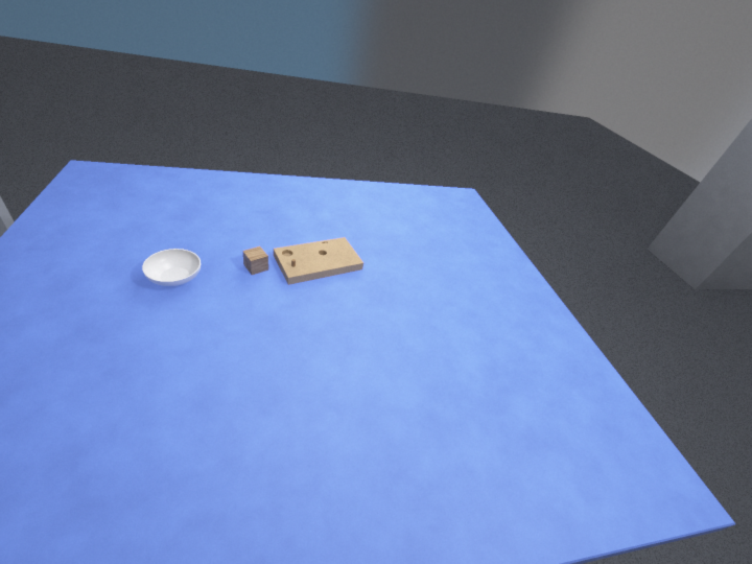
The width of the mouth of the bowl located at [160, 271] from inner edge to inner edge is 87 mm.
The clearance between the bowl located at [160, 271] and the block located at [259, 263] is 74 mm.
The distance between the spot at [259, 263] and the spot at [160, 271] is 170 mm.
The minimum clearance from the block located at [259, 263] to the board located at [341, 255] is 21 mm.
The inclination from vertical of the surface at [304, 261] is 90°.
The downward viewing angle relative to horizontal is 40°.
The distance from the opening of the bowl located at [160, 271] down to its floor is 25 mm.
